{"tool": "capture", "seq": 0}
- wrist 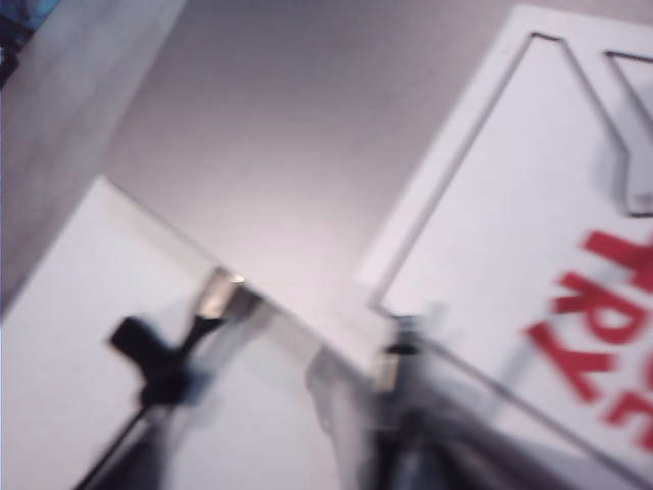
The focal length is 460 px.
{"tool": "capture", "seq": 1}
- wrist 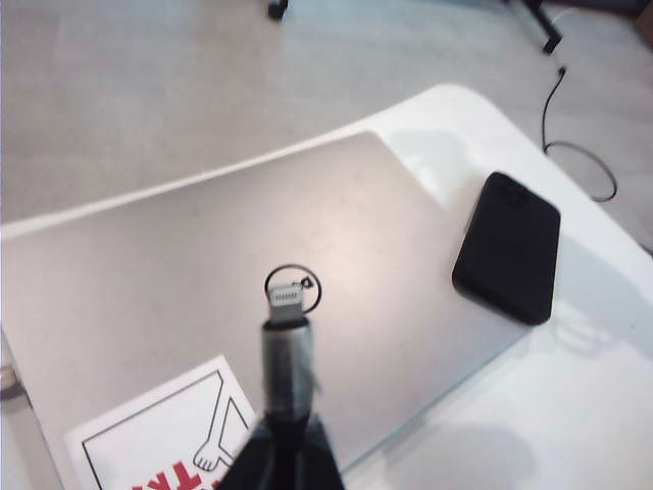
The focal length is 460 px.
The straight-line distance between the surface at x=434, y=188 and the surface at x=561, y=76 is 200.1 cm.
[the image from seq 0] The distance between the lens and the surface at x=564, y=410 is 8.8 cm.
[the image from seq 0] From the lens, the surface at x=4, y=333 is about 21.6 cm away.
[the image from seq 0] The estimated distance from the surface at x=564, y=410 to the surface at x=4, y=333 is 23.5 cm.
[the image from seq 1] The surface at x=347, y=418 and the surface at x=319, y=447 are 21.1 cm apart.
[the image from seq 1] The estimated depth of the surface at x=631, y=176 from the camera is 176.2 cm.
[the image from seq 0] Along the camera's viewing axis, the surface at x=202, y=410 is 14.5 cm out.
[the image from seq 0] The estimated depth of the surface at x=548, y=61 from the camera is 10.6 cm.
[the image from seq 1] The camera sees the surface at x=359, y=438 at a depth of 27.8 cm.
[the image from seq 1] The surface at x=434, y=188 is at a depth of 44.5 cm.
